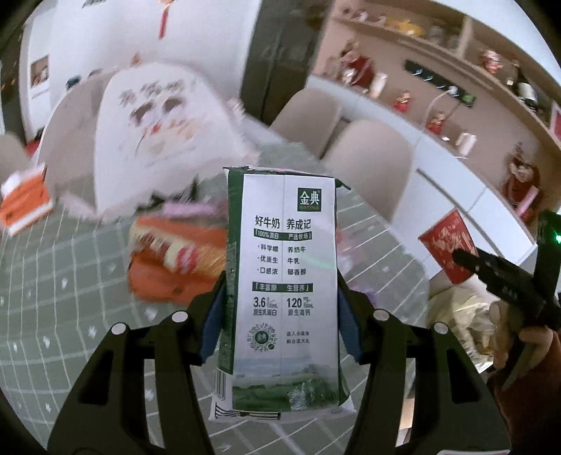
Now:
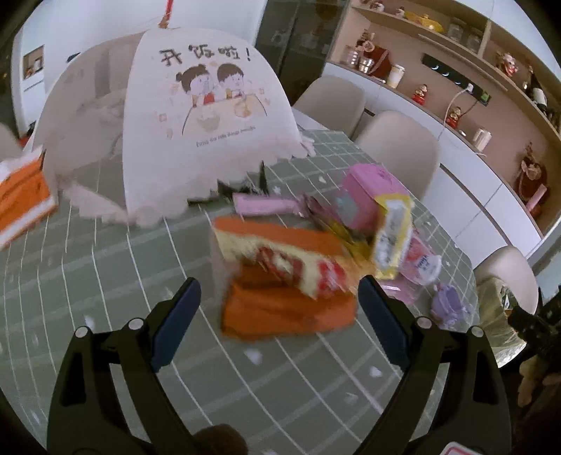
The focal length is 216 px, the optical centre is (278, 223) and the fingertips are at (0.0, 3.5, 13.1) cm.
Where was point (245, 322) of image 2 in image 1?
[141, 286]
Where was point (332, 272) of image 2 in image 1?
[187, 255]
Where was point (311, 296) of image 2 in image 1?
[170, 271]
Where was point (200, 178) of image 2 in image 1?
[147, 190]
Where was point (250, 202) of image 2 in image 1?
[176, 206]
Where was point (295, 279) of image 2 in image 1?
[162, 256]
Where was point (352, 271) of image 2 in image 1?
[206, 256]
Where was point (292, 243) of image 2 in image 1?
[179, 234]
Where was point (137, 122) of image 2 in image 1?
[104, 149]
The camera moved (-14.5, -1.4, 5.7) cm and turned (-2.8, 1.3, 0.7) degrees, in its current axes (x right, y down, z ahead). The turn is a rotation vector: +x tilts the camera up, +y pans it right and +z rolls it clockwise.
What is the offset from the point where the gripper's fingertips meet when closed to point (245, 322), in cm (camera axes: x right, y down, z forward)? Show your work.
Same point in image 1: (141, 286)
Lens distortion: too large to triangulate
Estimated depth ≈ 16.2 cm
Right of the camera ≈ -2.7 cm
Down from the camera ≈ 8.1 cm
Offset = (right, down, depth) - fingertips = (-2.7, 8.1, 16.2) - (0.0, 3.5, 13.1) = (-2.7, 4.6, 3.1) cm
Would closing now pinch that exact spot? no
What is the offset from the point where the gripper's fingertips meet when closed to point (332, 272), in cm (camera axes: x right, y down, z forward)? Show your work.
Same point in image 1: (187, 255)
Lens distortion: small
Corrected for the turn = (187, 255) rotated by (2.8, -1.3, -0.7) degrees = (182, 246)
Parallax in x = 182 - 332 = -150 px
Pixels from centre = 182 - 278 = -96 px
Depth = (focal length × move right - pixels from centre × move ahead) / parallax = (216 × (-14.5) - (-96) × 5.7) / (-150) = (-3132 - (-547.2)) / (-150) = -2584.8 / (-150) = 17.2 cm
Right of the camera ≈ 4.5 cm
Down from the camera ≈ 4.1 cm
Offset = (right, down, depth) - fingertips = (4.5, 4.1, 17.2) - (0.0, 3.5, 13.1) = (4.5, 0.6, 4.1) cm
Would closing now pinch that exact spot? no
